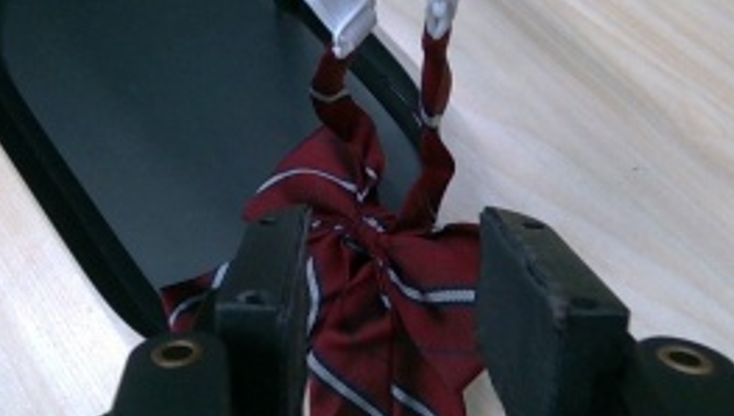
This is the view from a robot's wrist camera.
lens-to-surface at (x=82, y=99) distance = 294 mm.
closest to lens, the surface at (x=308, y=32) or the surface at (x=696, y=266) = The surface at (x=696, y=266).
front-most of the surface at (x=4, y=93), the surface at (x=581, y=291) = The surface at (x=581, y=291).
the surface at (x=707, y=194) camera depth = 258 mm.
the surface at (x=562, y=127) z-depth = 272 mm.
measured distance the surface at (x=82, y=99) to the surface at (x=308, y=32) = 117 mm.
